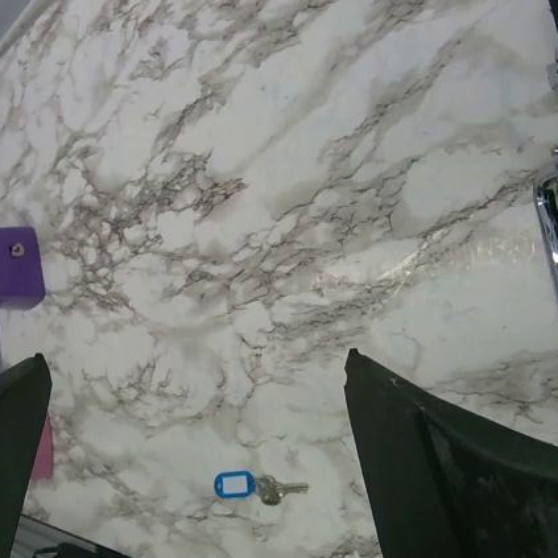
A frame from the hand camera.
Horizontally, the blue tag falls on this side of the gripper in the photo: right
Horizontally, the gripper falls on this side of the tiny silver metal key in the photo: left
